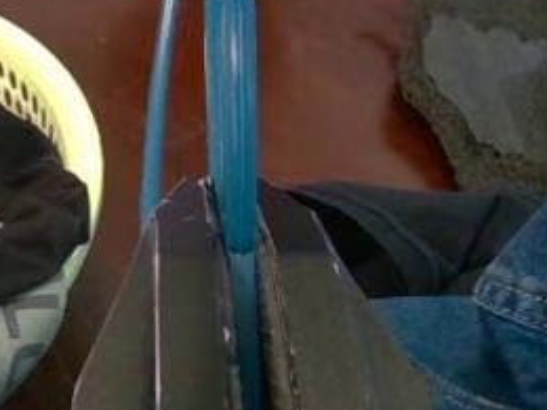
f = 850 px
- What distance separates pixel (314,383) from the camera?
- The range from the camera to pixel (314,383) is 7.5 centimetres.
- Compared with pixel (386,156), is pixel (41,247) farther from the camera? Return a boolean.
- false
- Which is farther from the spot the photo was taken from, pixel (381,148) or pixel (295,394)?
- Depth comparison of pixel (381,148) and pixel (295,394): the farther is pixel (381,148).
